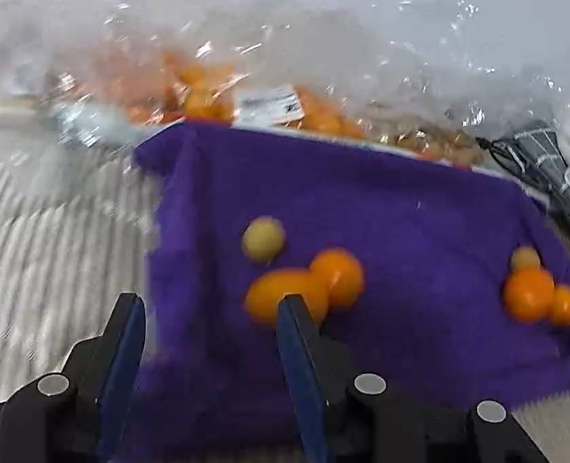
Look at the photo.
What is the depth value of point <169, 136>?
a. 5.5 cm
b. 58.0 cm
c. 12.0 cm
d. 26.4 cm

d.

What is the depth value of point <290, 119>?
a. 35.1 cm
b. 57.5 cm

a.

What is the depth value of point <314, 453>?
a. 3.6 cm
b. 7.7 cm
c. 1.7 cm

b.

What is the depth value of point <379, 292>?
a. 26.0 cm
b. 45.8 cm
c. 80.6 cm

a.

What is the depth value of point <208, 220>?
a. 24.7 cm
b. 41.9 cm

a.

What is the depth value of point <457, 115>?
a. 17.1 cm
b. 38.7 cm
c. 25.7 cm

b.

